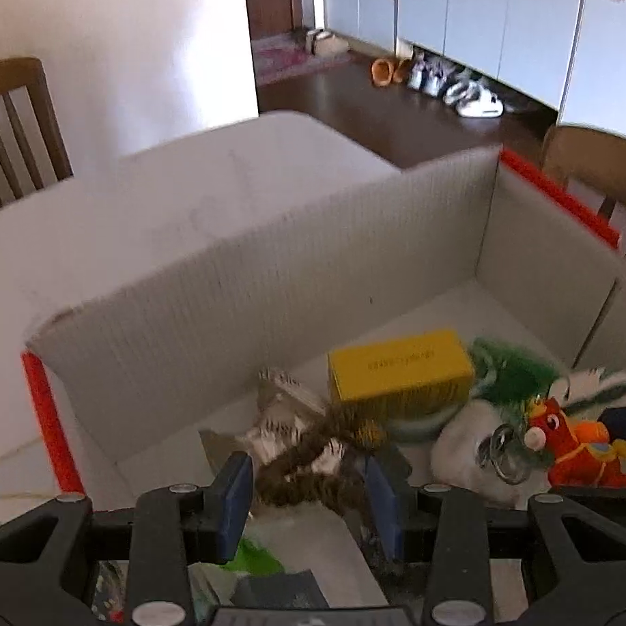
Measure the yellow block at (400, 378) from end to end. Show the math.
True size ≈ 7.3 cm
Endpoints: (331, 391), (472, 365)
Size in pixels = sqrt((472 - 331)^2 + (391 - 365)^2) = 143 px
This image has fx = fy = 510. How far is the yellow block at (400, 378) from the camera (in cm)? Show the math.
Distance = focal length * true size / size in pixels = 510 * 7.3 / 143 = 26.0 cm
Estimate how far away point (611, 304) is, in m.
0.249
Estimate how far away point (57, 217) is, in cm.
43.2
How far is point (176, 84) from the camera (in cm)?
111.7
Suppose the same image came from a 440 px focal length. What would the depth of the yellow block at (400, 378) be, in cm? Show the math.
Distance = focal length * true size / size in pixels = 440 * 7.3 / 143 = 22.5 cm
